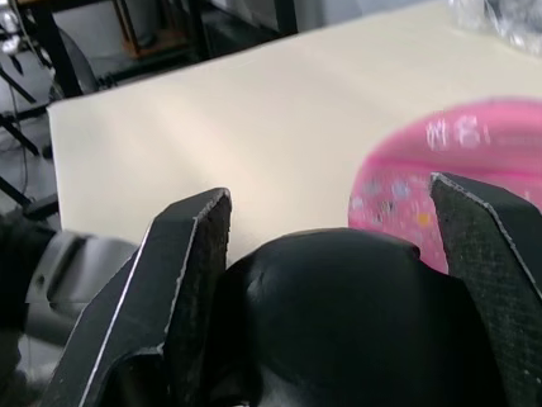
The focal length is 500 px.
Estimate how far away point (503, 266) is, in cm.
6.7
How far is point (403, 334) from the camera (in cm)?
6.9
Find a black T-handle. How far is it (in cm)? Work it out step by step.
Pixel: (352, 341)
Opposite edges: (231, 351), (490, 351)
Size in the image = 490 − 231 = 259 px
Actual size ≈ 3.8 cm
Depth = focal length × actual size ÷ size in the image = 500 × 3.8 ÷ 259 = 7.3 cm
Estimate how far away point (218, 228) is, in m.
0.09
